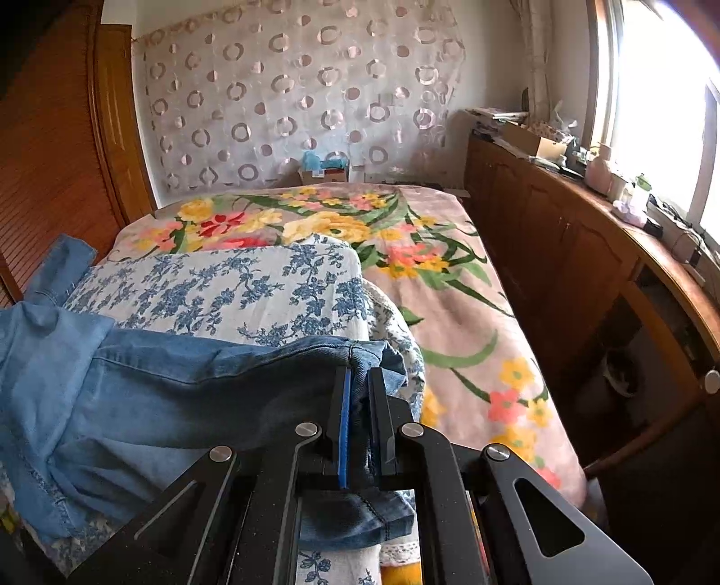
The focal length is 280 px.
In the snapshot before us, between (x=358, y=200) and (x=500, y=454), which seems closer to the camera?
(x=500, y=454)

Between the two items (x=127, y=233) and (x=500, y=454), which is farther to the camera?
(x=127, y=233)

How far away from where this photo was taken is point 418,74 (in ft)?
4.07

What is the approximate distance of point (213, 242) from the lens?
2.768 ft

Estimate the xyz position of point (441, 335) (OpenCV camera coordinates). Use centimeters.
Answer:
(18.0, 5.7, 59.6)

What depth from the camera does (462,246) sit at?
0.84 metres

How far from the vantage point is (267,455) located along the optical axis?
0.225ft

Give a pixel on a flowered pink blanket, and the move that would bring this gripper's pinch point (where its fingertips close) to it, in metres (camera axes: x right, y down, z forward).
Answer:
(450, 279), offset (0.244, -0.115, 0.597)

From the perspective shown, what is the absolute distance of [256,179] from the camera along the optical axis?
67.64 inches

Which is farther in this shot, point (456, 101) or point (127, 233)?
point (456, 101)

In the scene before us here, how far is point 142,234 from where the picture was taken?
859 millimetres

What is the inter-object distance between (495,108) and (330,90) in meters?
1.06

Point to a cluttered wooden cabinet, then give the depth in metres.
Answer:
[562, 251], 0.902 metres

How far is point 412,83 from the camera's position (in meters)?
1.29

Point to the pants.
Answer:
[157, 386]

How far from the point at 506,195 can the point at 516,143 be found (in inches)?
11.78

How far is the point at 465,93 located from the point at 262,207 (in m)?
1.44

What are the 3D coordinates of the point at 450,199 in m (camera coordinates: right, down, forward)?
(0.397, -0.467, 1.111)

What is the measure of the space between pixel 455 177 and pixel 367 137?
2.096ft

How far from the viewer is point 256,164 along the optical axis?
164.6cm
